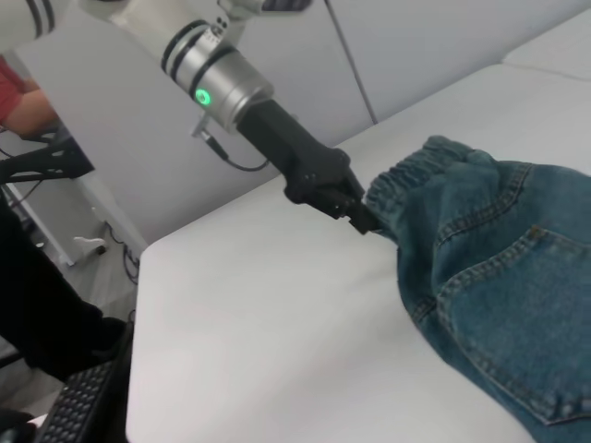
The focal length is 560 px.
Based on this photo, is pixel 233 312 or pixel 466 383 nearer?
pixel 466 383

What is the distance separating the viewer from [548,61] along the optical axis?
0.74 metres

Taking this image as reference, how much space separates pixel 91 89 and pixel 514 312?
58.9 centimetres

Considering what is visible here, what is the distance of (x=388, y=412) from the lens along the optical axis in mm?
371

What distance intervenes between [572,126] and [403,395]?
14.11 inches

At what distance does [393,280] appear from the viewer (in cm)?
48.9

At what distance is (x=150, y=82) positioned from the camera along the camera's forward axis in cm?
73.7

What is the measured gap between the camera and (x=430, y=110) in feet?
2.57

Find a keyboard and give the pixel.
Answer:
(78,406)

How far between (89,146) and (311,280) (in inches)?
15.78

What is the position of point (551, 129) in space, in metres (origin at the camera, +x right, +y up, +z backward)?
(0.261, 0.097, -0.589)

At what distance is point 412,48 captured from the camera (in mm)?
804

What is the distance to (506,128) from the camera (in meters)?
0.64

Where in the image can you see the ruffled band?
[406,185]

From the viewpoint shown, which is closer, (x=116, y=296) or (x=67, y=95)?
(x=67, y=95)

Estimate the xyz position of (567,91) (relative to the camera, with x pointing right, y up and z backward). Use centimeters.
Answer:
(30.4, 15.0, -64.5)

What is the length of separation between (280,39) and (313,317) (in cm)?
42.3

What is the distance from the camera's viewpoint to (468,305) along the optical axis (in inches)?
15.39

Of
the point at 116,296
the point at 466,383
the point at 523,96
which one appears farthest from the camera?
the point at 116,296
